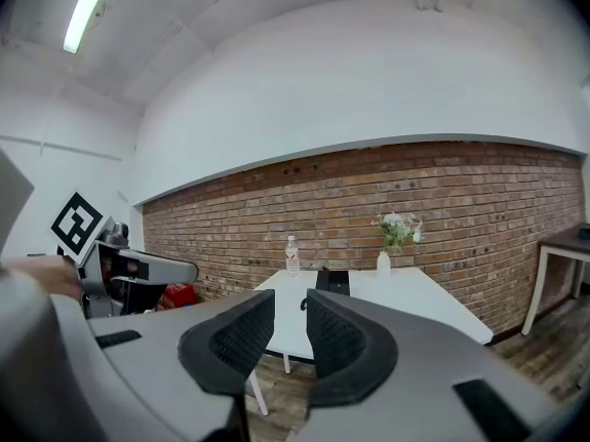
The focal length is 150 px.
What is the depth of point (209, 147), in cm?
106.8
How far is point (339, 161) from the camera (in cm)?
86.2
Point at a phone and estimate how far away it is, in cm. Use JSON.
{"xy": [331, 282], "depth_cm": 52.4}
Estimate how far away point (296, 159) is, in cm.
96.4
